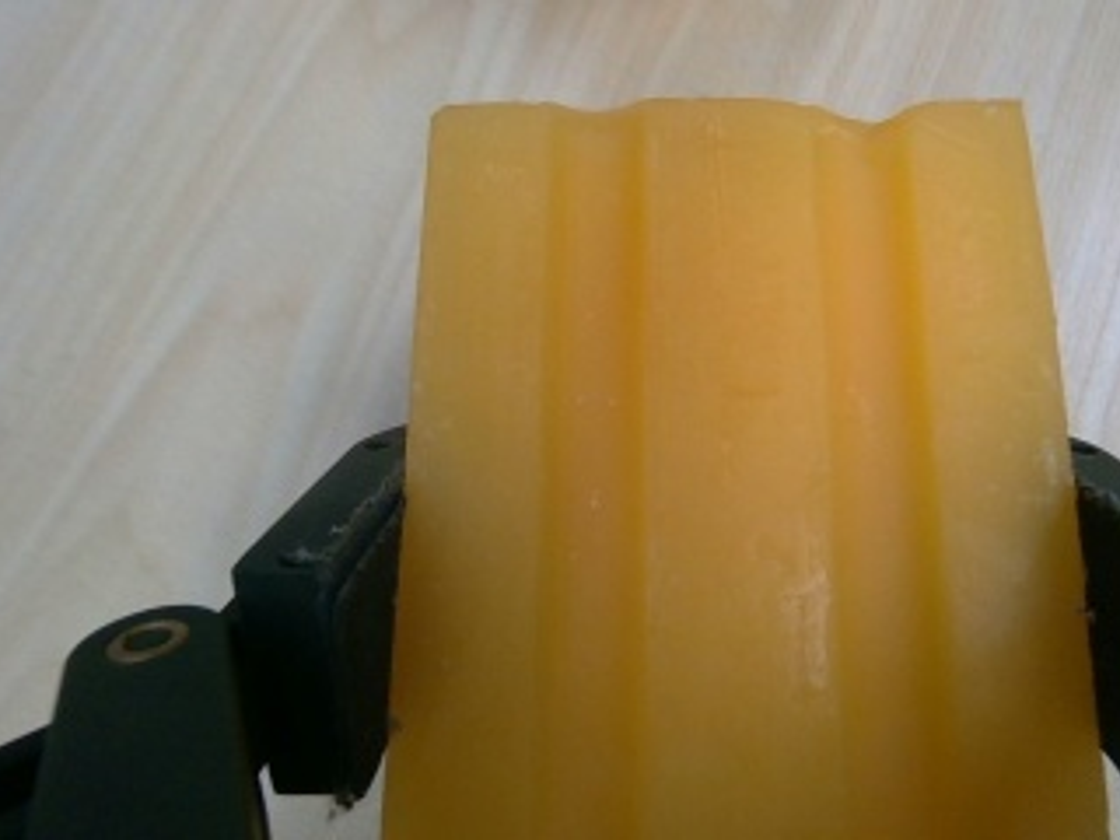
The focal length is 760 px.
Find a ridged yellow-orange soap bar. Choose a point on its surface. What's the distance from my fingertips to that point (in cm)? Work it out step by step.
Where the fingertips would meet: pixel (720, 463), depth ≈ 11.2 cm
Ridged yellow-orange soap bar: pixel (740, 586), depth ≈ 7.5 cm
Ahead = object depth − fingertip depth = 7.5 − 11.2 = -3.7 cm
Right of the fingertips ≈ -0.2 cm
Down from the fingertips ≈ 1.0 cm
Total distance = √(ahead² + right² + down²) = √((-3.7)² + (-0.2)² + 1.0²) = 3.8 cm
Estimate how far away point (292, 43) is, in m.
0.171
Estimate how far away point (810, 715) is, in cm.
7.3
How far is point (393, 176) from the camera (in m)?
0.163
